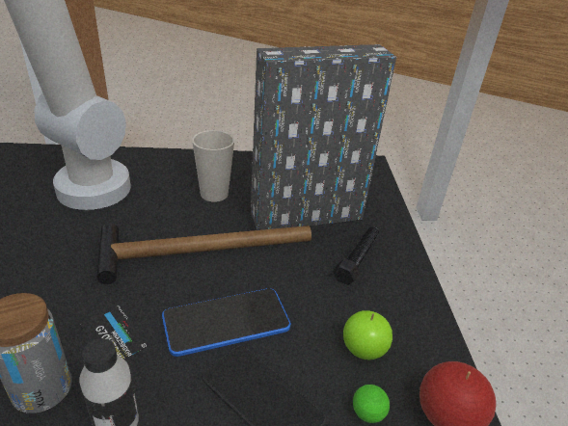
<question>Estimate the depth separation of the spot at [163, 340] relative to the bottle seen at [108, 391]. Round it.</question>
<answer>16 cm</answer>
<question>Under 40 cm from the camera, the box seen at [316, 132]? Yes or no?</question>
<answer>No</answer>
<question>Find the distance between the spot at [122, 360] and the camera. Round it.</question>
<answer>47 cm</answer>
